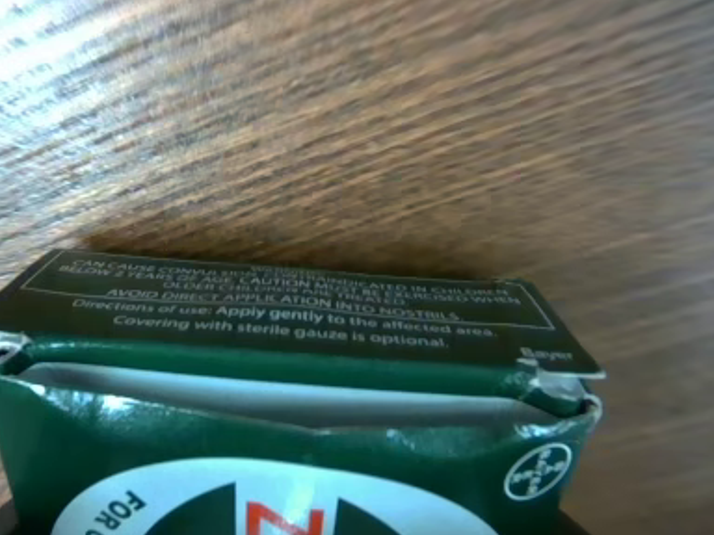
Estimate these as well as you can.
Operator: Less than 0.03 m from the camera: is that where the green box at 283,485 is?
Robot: No
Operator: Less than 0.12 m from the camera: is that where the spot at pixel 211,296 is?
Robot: Yes
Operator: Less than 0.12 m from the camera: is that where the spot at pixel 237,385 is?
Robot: Yes
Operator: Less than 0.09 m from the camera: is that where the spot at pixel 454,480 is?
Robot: Yes
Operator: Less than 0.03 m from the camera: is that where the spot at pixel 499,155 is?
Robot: No
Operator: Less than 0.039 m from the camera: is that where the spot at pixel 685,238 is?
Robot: No
